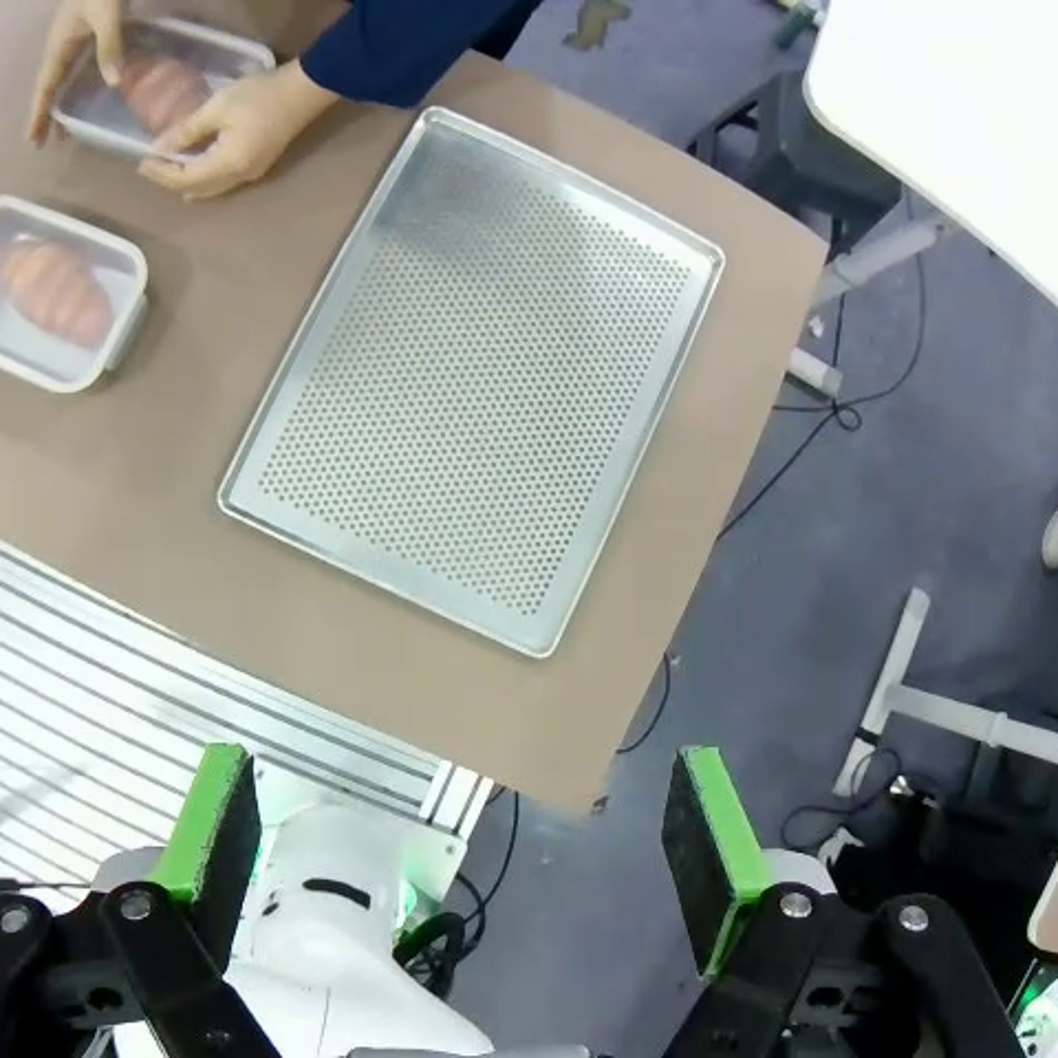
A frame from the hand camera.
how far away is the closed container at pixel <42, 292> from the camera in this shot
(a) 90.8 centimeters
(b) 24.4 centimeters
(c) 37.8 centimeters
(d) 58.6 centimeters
d
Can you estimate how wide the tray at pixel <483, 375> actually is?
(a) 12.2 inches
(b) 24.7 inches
a
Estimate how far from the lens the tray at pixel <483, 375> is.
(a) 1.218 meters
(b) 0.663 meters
b
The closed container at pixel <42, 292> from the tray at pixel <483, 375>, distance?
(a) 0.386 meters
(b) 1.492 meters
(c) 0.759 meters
a
